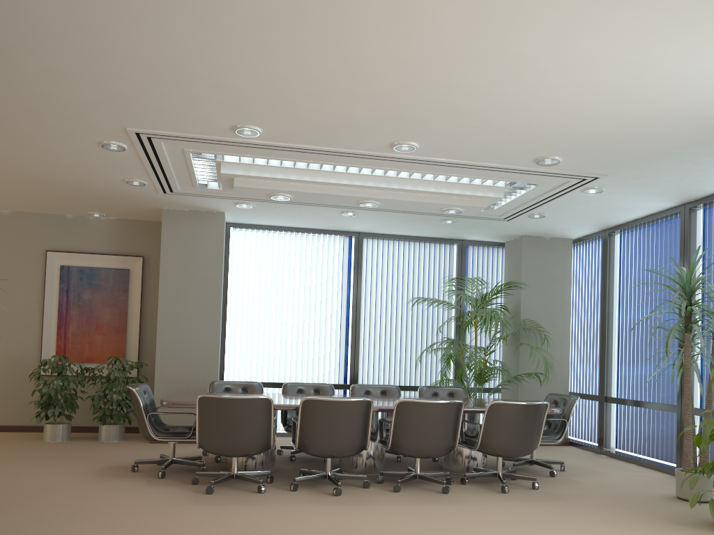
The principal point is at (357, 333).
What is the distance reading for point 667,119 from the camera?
4.52 m

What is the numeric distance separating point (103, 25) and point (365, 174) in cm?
311

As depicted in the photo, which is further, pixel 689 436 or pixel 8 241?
pixel 8 241

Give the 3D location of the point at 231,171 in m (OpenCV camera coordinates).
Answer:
(-1.22, -1.57, 5.97)

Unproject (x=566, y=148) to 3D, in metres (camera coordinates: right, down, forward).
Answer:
(1.78, -1.57, 5.22)

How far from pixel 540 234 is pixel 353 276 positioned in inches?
109

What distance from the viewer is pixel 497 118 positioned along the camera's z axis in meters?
4.62

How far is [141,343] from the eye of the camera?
345 inches

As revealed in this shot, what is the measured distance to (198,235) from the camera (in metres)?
8.05

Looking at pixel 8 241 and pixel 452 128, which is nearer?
pixel 452 128

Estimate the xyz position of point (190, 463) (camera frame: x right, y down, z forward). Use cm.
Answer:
(-164, 129, 606)

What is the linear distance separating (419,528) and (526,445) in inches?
71.1

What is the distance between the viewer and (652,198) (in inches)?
263

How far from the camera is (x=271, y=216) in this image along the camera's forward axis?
8.25 meters

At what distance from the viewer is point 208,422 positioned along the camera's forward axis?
17.1 ft

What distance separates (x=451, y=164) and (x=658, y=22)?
8.44 feet

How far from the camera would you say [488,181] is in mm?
6417

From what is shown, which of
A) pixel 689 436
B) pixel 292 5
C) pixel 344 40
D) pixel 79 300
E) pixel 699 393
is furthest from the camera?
pixel 79 300

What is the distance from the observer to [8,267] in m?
8.46

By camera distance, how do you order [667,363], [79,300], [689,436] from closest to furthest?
[689,436] → [667,363] → [79,300]

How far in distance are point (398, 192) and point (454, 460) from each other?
2.90m

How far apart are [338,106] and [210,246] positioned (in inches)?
158

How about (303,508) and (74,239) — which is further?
(74,239)
